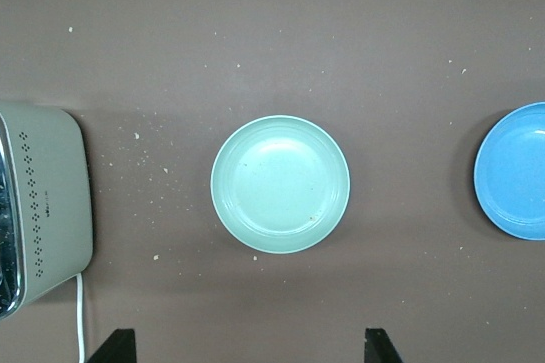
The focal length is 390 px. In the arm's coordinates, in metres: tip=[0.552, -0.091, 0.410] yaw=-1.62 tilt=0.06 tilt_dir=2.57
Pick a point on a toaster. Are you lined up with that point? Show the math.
Toaster: at (25, 148)
Where the gripper would land: (277, 193)
Gap right in the picture ≈ -0.276 m
Gap up in the picture ≈ 0.076 m
Picture right, in the arm's axes = (cos(yaw), sin(yaw)) = (cos(-1.62), sin(-1.62)) = (-0.049, -0.999)
Picture up, in the arm's axes = (-sin(yaw), cos(yaw)) = (0.999, -0.049)
Move = gap right × picture right + gap up × picture up = -0.276 × (-0.049, -0.999) + 0.076 × (0.999, -0.049) = (0.089, 0.272) m
Goal = tip + move = (0.552, -0.091) + (0.089, 0.272) = (0.641, 0.181) m
Distance to move = √(0.089² + 0.272²) = 0.286 m
Lined up (within 0.02 m)? 0.286 ≥ 0.02, so no
